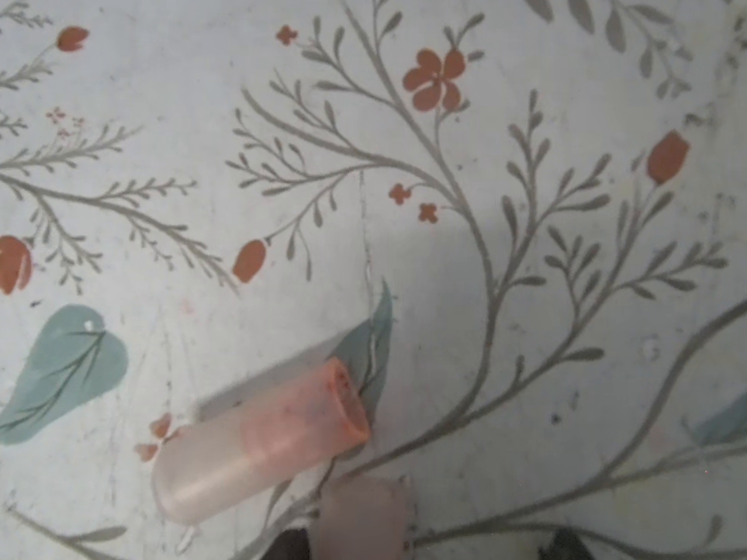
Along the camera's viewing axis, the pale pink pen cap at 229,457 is 9.6 cm out.
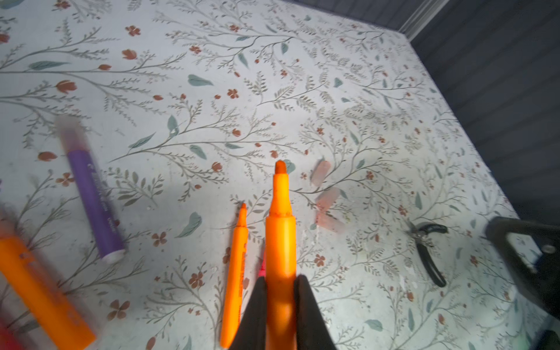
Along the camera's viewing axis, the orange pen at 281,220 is 9.1 cm out.
